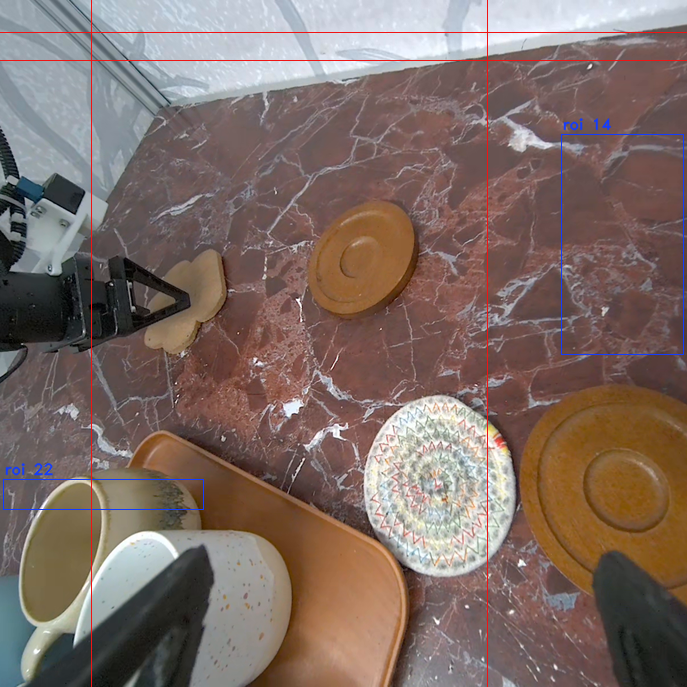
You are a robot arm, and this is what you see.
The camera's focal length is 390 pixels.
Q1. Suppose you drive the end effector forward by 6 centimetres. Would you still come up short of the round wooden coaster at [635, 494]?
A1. yes

